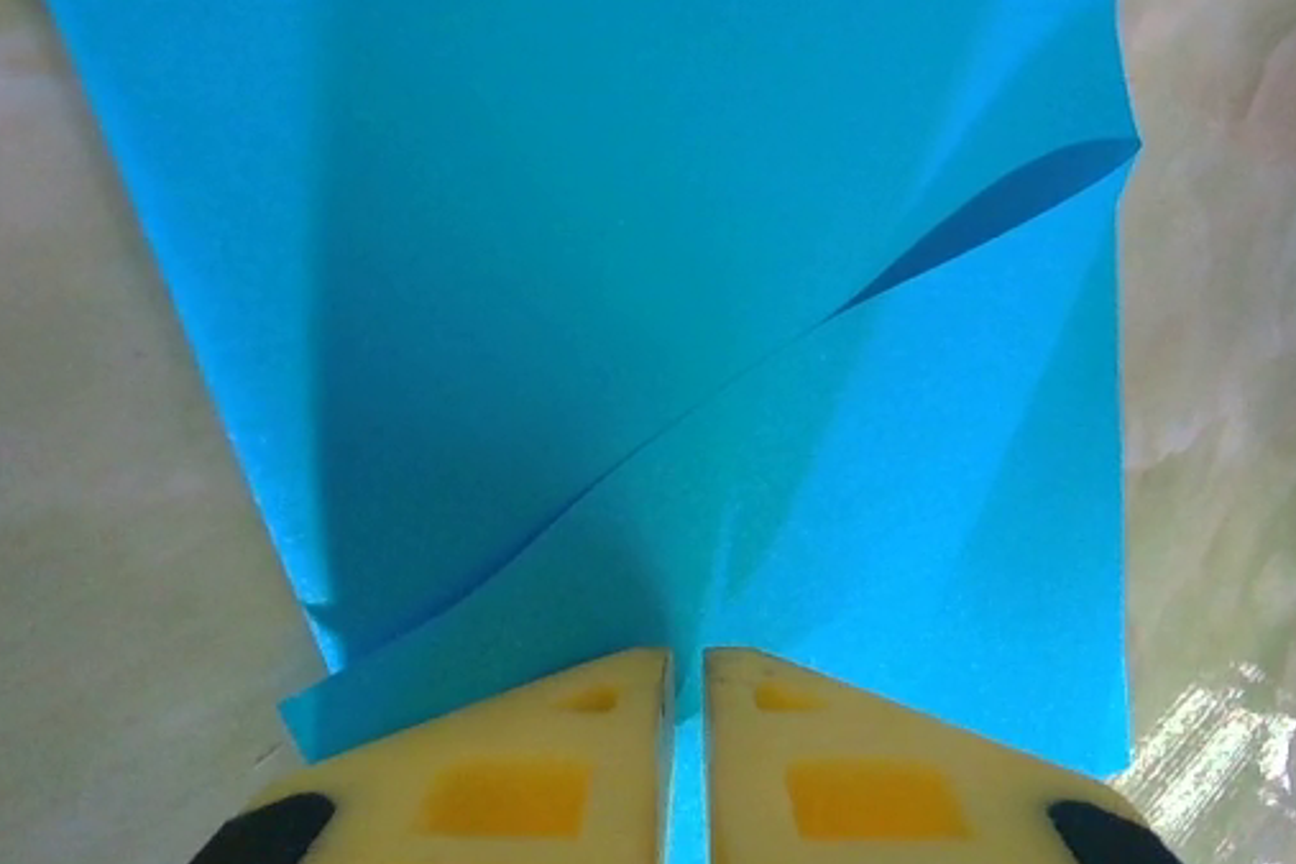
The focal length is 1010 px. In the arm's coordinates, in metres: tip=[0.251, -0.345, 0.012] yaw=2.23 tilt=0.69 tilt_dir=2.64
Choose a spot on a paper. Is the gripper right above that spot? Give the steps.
Paper: at (609, 100)
Where the gripper would land: (686, 632)
Gap right in the image ≈ -0.010 m
Gap up in the image ≈ 0.049 m
Image right, in the arm's axes = (cos(yaw), sin(yaw)) = (cos(2.23), sin(2.23)) = (-0.612, 0.790)
Image up, in the arm's axes = (-sin(yaw), cos(yaw)) = (-0.790, -0.612)
Move = gap right * image right + gap up * image up = -0.010 * (-0.612, 0.790) + 0.049 * (-0.790, -0.612) = (-0.033, -0.038) m
Target = tip + move = (0.251, -0.345) + (-0.033, -0.038) = (0.218, -0.383) m
Distance to move = sqrt((-0.033)^2 + (-0.038)^2) = 0.050 m
Lined up (within 0.02 m)? 0.050 >= 0.02, so no
